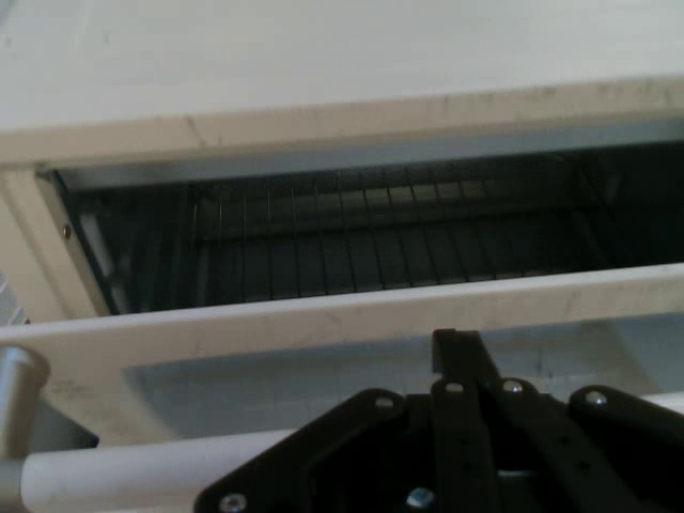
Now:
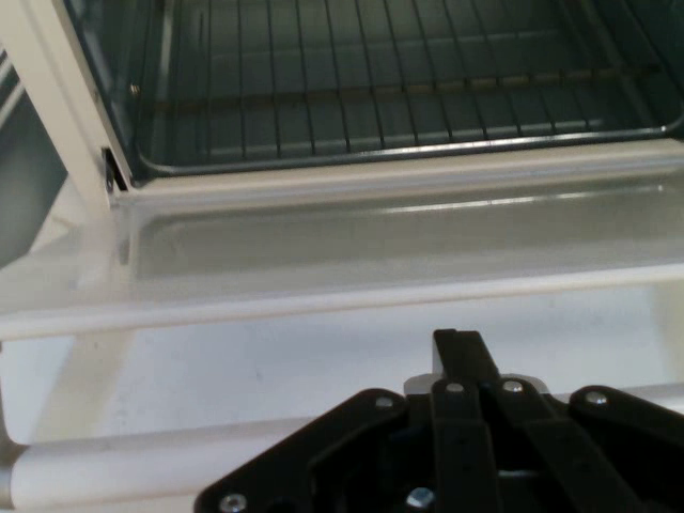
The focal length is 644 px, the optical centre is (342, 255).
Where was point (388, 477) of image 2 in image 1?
moved
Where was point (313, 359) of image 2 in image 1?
out of view
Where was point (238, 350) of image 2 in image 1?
out of view
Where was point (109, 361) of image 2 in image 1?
out of view
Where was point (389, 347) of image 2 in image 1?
out of view
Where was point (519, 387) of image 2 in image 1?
on the gripper
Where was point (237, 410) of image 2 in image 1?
out of view
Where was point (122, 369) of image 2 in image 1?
out of view
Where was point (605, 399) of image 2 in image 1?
on the gripper
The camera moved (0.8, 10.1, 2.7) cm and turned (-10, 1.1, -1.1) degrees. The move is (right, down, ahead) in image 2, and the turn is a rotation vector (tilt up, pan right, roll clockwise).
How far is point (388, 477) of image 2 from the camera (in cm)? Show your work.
Match in image 1: it moved, so can't triangulate
Estimated depth ≈ 13.1 cm
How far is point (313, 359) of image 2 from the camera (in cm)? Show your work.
Match in image 1: out of view, so can't triangulate
Estimated depth ≈ 39.9 cm
